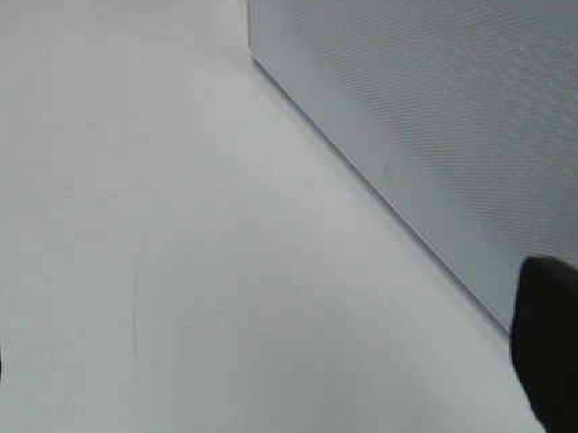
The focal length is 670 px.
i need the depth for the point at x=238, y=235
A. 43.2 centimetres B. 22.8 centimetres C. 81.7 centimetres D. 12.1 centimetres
A.
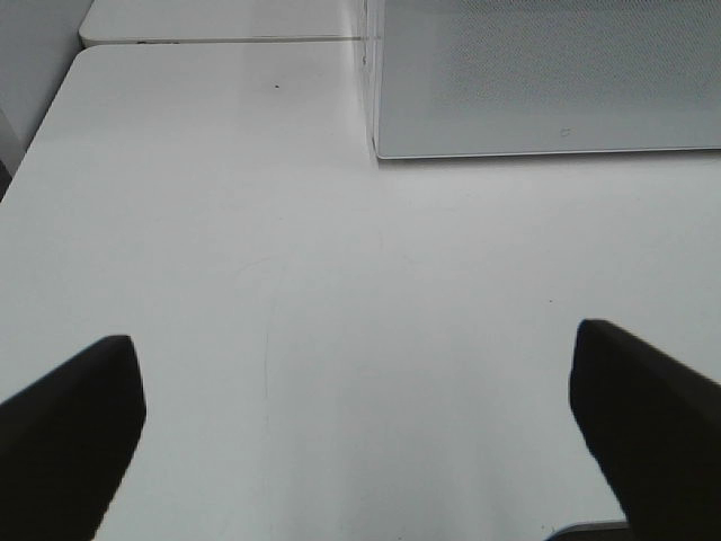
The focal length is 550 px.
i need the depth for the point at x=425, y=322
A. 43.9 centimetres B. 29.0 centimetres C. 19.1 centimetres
A.
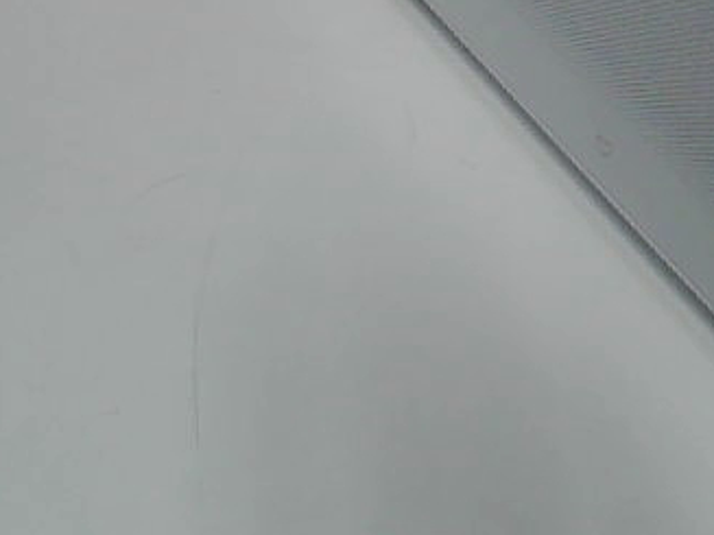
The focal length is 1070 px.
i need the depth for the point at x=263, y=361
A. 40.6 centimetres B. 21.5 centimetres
A.
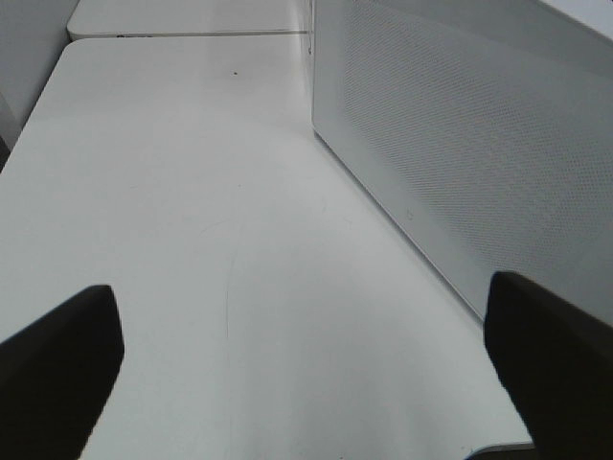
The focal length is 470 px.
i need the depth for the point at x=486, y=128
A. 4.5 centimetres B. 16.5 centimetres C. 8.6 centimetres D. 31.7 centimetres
D.
